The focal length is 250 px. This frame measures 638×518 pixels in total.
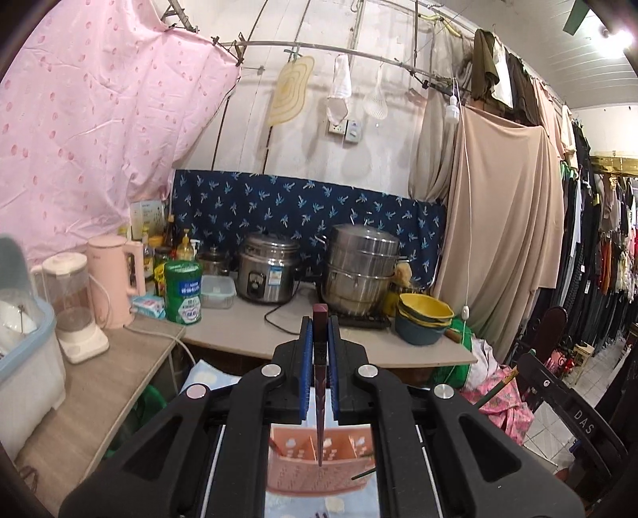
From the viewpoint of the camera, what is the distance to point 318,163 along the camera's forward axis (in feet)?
4.008

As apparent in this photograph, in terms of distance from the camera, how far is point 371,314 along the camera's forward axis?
947mm

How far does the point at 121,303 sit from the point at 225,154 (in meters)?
0.940

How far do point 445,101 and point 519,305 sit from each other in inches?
47.34

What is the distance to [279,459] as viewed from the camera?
0.775ft

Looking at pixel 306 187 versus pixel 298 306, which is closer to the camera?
pixel 298 306

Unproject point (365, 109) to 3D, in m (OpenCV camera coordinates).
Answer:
(0.215, -0.702, 0.987)

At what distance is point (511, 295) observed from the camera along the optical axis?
1.055 metres

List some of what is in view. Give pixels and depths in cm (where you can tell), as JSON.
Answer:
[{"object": "blender", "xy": [72, 315]}, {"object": "pink kettle", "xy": [115, 279], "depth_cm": 48.1}, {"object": "steel steamer pot", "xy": [359, 270], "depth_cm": 86.1}, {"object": "pink perforated utensil basket", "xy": [306, 475]}, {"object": "dark red chopstick", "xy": [319, 382]}, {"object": "rice cooker", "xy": [267, 275], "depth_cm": 91.7}]

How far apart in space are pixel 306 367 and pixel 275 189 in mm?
1120

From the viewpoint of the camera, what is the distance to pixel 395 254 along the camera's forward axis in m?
0.897

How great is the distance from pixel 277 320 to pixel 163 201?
86.8 cm

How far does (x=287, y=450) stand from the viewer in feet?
0.964

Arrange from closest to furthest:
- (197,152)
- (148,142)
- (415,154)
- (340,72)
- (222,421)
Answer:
(222,421), (148,142), (340,72), (197,152), (415,154)

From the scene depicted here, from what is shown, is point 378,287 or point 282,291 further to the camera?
point 282,291

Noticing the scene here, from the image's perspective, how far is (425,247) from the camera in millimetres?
1166

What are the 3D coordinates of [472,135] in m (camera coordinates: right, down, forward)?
(0.803, -0.650, 0.988)

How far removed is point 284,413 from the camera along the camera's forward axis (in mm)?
66
